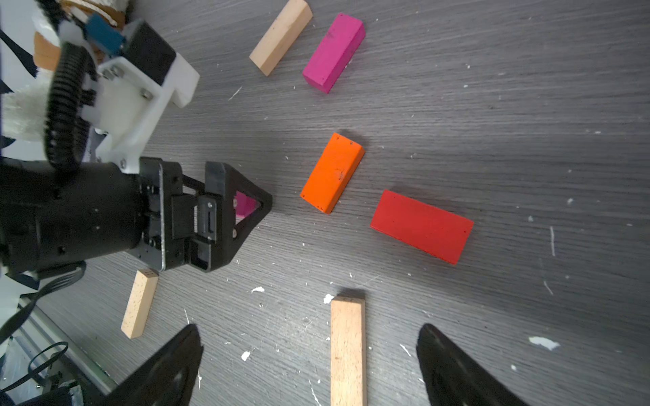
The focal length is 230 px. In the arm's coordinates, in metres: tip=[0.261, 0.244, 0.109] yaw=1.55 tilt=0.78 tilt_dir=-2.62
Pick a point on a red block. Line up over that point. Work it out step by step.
Red block: at (420, 224)
Spot straight below the gripper: (370, 294)
Gap right in the picture ≈ 0.040 m
Gap up in the picture ≈ 0.049 m
Picture right, in the arm's axes = (cos(yaw), sin(yaw)) = (cos(1.55), sin(1.55)) = (0.021, 1.000)
Picture up, in the arm's axes = (-sin(yaw), cos(yaw)) = (-1.000, 0.021)
Move = gap right × picture right + gap up × picture up = 0.040 × (0.021, 1.000) + 0.049 × (-1.000, 0.021) = (-0.048, 0.041) m
Goal = tip + move = (0.261, 0.244) + (-0.048, 0.041) = (0.213, 0.285) m
Length of the move = √((-0.048)² + 0.041²) = 0.063 m
Lined up already (within 0.02 m)? 0.063 ≥ 0.02, so no
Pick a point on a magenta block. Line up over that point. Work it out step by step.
Magenta block: at (346, 32)
Spot straight below the gripper: (370, 294)
Gap right in the picture ≈ -0.007 m
Gap up in the picture ≈ 0.208 m
Picture right, in the arm's axes = (cos(yaw), sin(yaw)) = (cos(1.55), sin(1.55)) = (0.021, 1.000)
Picture up, in the arm's axes = (-sin(yaw), cos(yaw)) = (-1.000, 0.021)
Move = gap right × picture right + gap up × picture up = -0.007 × (0.021, 1.000) + 0.208 × (-1.000, 0.021) = (-0.208, -0.003) m
Goal = tip + move = (0.261, 0.244) + (-0.208, -0.003) = (0.053, 0.241) m
Length of the move = √((-0.208)² + (-0.003)²) = 0.208 m
Lined up already (within 0.02 m)? 0.208 ≥ 0.02, so no
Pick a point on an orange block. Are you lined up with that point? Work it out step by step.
Orange block: at (344, 153)
Spot straight below the gripper: (370, 294)
Gap right in the picture ≈ -0.014 m
Gap up in the picture ≈ 0.107 m
Picture right, in the arm's axes = (cos(yaw), sin(yaw)) = (cos(1.55), sin(1.55)) = (0.021, 1.000)
Picture up, in the arm's axes = (-sin(yaw), cos(yaw)) = (-1.000, 0.021)
Move = gap right × picture right + gap up × picture up = -0.014 × (0.021, 1.000) + 0.107 × (-1.000, 0.021) = (-0.107, -0.012) m
Goal = tip + move = (0.261, 0.244) + (-0.107, -0.012) = (0.154, 0.232) m
Length of the move = √((-0.107)² + (-0.012)²) = 0.108 m
Lined up (within 0.02 m)? 0.108 ≥ 0.02, so no
